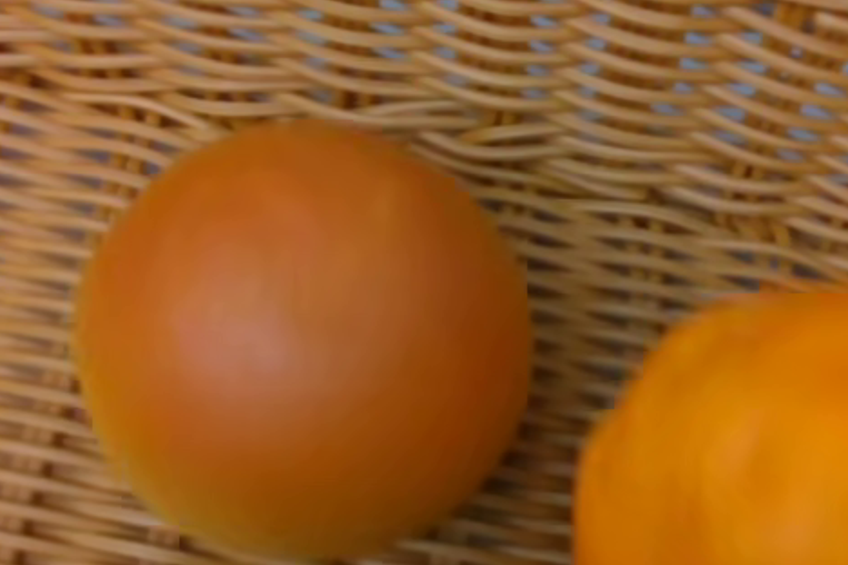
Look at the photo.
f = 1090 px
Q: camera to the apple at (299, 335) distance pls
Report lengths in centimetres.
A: 15.3 centimetres
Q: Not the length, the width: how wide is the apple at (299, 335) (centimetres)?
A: 7.1 centimetres
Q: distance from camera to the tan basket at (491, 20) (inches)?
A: 7.5 inches
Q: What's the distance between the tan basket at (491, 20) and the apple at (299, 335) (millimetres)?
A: 72 millimetres
